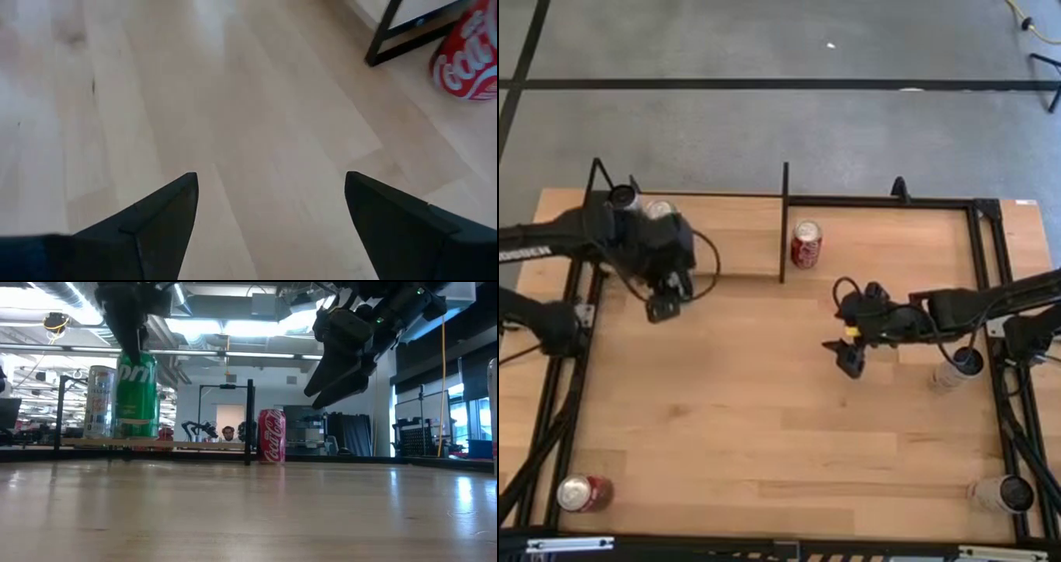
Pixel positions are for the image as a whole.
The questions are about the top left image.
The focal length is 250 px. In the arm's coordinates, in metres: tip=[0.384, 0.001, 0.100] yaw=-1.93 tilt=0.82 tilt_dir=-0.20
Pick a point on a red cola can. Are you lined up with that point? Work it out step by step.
Red cola can: at (470, 57)
Going straight down, the gripper lands at: (283, 218)
Error right in the picture ≈ 0.151 m
Error up in the picture ≈ 0.108 m
Picture right, in the arm's axes = (cos(yaw), sin(yaw)) = (cos(-1.93), sin(-1.93)) = (-0.352, -0.936)
Picture up, in the arm's axes = (-sin(yaw), cos(yaw)) = (0.936, -0.352)
Move = error right · picture right + error up · picture up = 0.151 · (-0.352, -0.936) + 0.108 · (0.936, -0.352) = (0.048, -0.179) m
Target = tip + move = (0.384, 0.001) + (0.048, -0.179) = (0.432, -0.178) m
Length of the move = √(0.048² + (-0.179)²) = 0.185 m
Lined up (within 0.02 m)? 0.185 ≥ 0.02, so no
